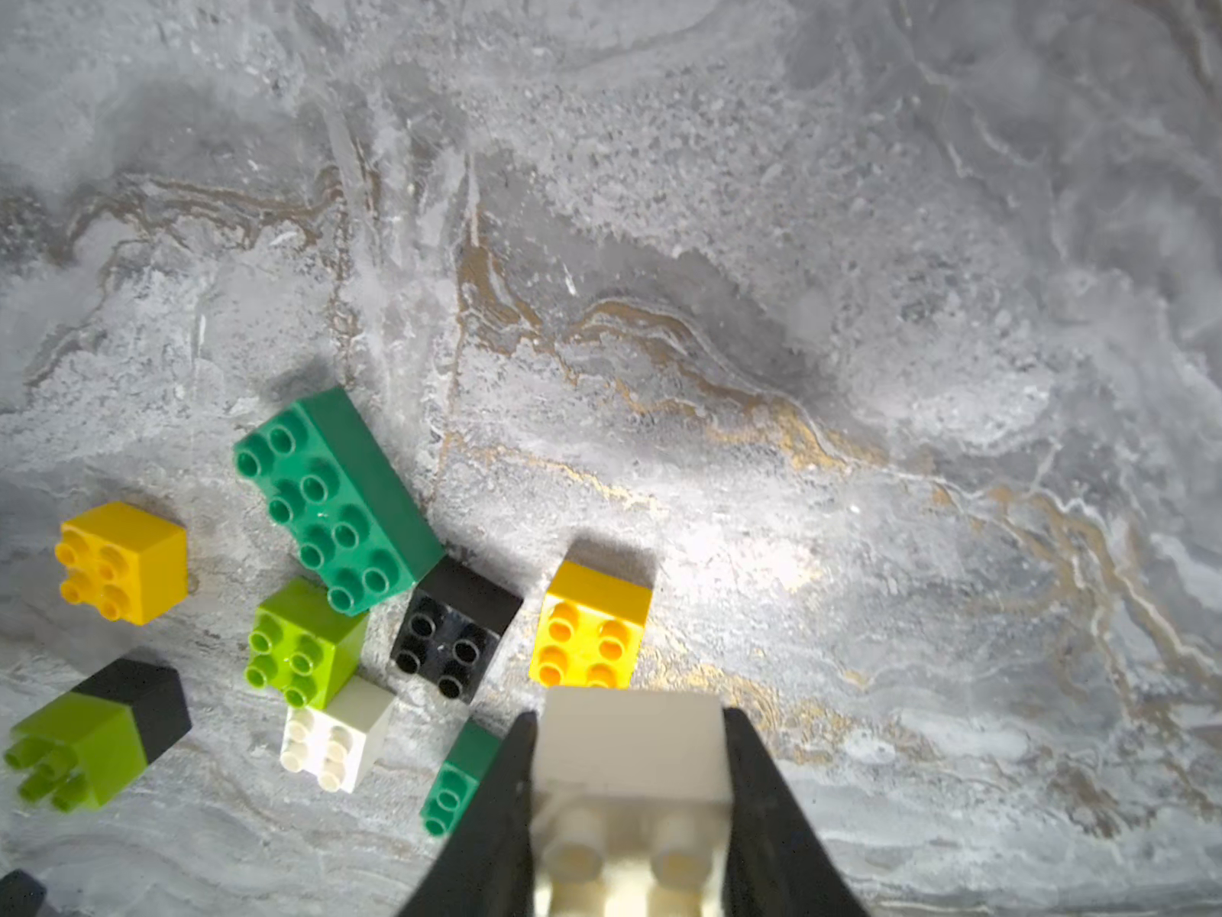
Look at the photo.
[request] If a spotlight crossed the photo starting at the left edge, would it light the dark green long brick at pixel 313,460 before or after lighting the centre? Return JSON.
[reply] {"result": "before"}
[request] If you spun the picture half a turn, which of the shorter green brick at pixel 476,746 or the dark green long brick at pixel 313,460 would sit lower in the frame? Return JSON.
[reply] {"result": "the dark green long brick"}
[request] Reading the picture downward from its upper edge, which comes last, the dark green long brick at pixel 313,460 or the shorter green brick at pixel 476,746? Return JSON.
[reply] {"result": "the shorter green brick"}
